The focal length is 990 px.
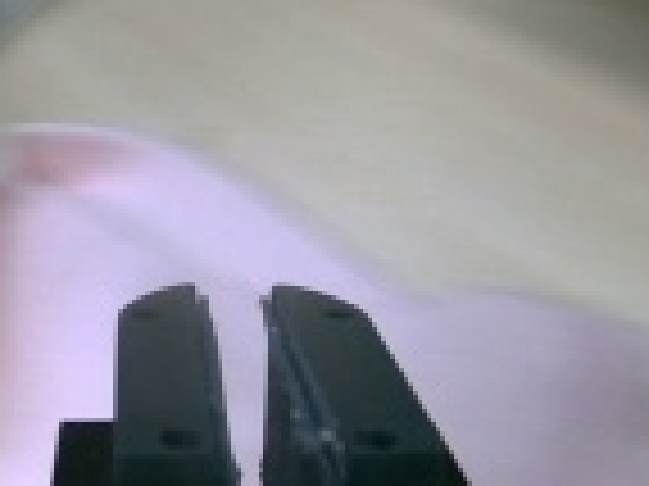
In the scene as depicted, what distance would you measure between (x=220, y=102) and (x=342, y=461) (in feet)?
0.465

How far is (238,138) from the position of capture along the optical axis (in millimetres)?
200

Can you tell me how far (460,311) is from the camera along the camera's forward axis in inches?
6.57

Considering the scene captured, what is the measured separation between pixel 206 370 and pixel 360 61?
0.126 metres

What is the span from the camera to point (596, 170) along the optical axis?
176mm

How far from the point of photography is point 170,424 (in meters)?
0.077

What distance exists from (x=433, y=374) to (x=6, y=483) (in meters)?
0.076

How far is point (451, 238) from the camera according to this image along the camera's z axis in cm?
17.5

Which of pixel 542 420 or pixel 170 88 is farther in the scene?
pixel 170 88

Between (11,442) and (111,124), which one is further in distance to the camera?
(111,124)

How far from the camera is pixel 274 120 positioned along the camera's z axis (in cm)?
20.0

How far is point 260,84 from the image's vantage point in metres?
0.206

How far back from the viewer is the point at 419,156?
18.7cm

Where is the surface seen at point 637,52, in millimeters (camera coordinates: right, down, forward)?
(53, -33, 187)

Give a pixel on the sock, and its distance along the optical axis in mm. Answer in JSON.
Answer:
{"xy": [555, 379], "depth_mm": 155}

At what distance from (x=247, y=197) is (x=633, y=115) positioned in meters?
0.068

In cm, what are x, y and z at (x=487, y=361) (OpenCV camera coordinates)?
(2.4, 1.8, 15.7)

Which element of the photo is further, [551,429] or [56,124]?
[56,124]
